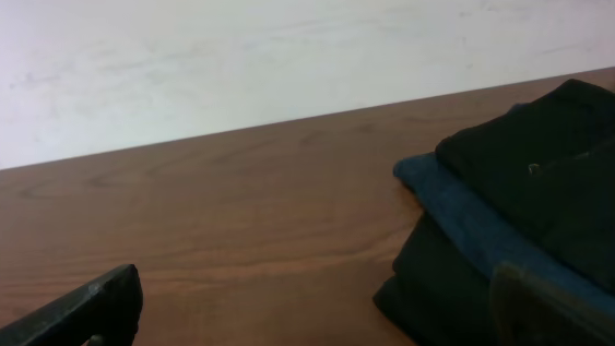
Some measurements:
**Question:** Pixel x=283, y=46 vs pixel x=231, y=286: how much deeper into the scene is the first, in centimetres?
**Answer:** approximately 21.6 cm

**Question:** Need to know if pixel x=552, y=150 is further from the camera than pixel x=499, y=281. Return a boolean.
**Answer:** true

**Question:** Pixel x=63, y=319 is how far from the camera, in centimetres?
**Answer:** approximately 6.8 cm

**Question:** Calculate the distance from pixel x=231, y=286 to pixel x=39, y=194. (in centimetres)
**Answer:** approximately 40.1 cm

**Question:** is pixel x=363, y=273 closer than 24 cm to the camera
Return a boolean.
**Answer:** false

